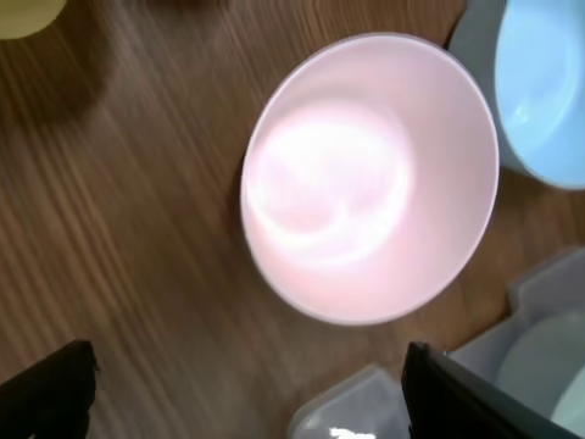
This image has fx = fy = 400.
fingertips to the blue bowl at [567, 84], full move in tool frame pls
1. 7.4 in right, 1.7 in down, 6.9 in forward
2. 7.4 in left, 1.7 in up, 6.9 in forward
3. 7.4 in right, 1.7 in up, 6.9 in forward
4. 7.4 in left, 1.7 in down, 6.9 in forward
3
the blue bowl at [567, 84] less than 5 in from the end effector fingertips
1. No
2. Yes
1
